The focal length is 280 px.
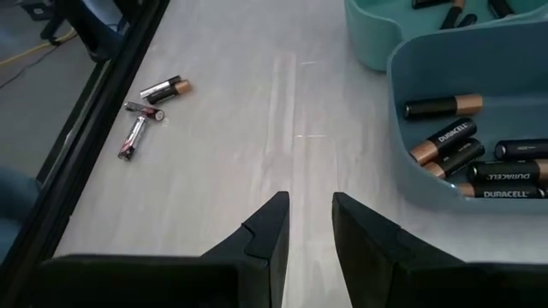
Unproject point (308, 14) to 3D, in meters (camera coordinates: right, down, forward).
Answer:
(0.035, -0.155, 0.301)

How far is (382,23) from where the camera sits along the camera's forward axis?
194 millimetres

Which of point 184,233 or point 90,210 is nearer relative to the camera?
point 184,233

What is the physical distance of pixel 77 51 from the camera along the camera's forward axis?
1990 mm

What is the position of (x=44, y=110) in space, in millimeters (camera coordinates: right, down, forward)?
(-1470, -291, 1734)

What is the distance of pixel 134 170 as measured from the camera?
9.58 inches

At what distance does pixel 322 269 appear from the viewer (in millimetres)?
176

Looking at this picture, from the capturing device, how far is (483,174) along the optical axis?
0.17 m

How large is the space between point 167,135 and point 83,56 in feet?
7.28

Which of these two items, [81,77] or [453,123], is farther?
[81,77]

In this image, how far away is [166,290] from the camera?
3.6 cm

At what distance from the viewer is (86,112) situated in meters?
0.27

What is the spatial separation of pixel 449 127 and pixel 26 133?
2203 millimetres

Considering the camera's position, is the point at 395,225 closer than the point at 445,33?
Yes

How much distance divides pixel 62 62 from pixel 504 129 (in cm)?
254.1

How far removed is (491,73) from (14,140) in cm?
225.6

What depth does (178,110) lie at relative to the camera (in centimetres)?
26.8
